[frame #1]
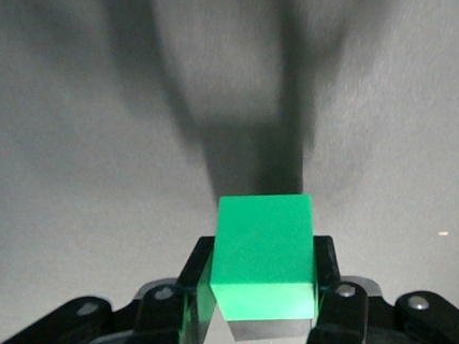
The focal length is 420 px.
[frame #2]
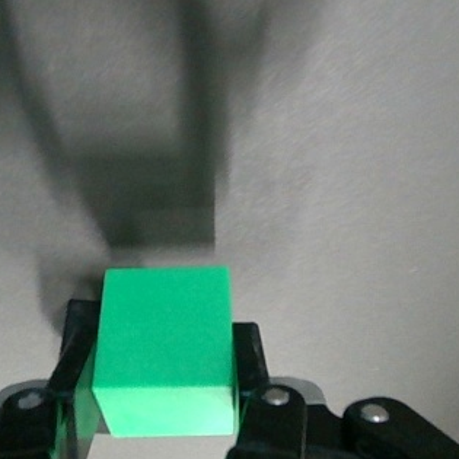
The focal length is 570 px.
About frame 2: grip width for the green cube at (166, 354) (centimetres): 3.4
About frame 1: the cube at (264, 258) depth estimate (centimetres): 14.0
